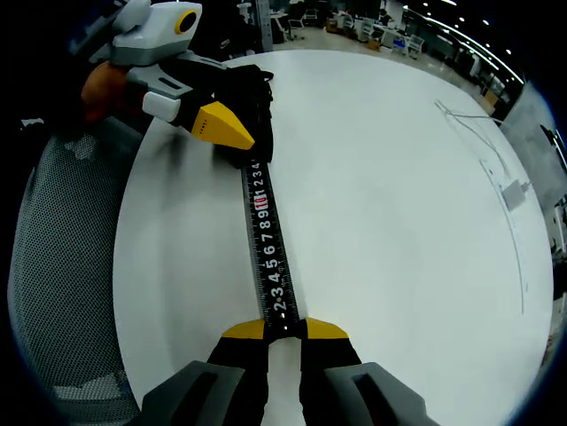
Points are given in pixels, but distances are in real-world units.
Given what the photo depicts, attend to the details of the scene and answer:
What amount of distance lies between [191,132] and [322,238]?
0.133 meters

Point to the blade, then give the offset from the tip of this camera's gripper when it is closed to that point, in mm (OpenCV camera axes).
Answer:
[267,249], offset (-14, -47, -5)

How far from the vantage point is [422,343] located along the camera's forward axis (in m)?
0.106

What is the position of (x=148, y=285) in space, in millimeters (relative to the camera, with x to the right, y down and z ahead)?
(-124, 53, 133)

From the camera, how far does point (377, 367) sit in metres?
0.048

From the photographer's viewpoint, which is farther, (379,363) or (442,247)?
(442,247)

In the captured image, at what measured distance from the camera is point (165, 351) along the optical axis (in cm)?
11.1

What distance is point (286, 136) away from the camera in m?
0.184

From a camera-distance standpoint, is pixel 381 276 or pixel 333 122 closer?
pixel 381 276

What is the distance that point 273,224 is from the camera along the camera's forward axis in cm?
12.7

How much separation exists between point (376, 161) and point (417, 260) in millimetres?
106

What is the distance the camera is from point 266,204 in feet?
0.441

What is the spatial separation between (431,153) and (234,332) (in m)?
0.286

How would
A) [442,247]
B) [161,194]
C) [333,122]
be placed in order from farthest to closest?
[333,122] → [161,194] → [442,247]

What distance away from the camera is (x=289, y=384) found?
0.103 meters

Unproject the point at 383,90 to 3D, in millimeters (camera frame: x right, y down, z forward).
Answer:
(175, -241, 233)

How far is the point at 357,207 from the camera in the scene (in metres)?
0.151

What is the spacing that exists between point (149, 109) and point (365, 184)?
198mm
